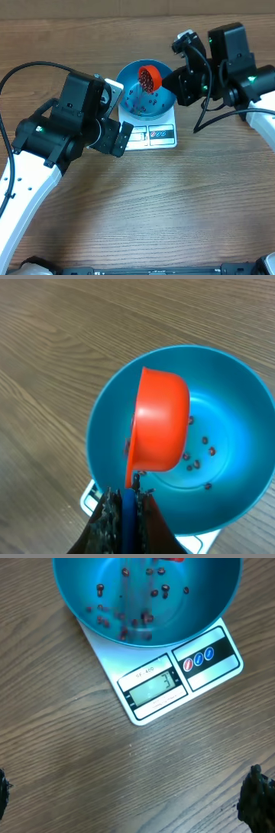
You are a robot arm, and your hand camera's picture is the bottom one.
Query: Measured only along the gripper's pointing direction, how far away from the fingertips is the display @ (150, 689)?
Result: 19.3 cm.
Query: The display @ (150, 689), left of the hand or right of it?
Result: Right.
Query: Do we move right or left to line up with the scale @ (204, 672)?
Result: Right.
